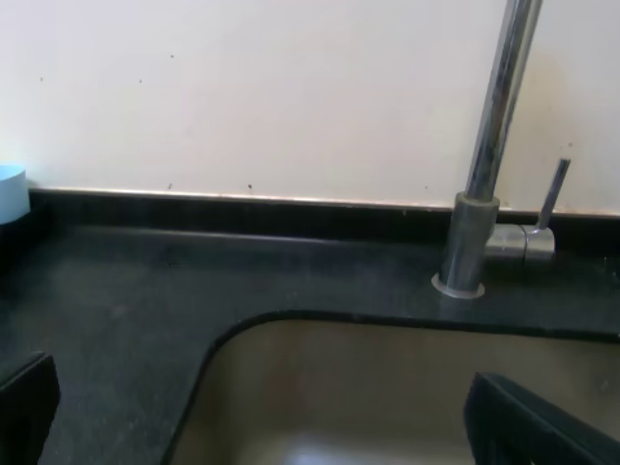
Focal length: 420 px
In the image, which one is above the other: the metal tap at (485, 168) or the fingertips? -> The metal tap at (485, 168) appears above the fingertips in the image.
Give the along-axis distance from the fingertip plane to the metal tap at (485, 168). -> It's 0.279 m.
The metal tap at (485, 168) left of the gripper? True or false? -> false
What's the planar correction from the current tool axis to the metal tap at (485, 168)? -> Move the gripper 0.186 m to the right and 0.043 m down.
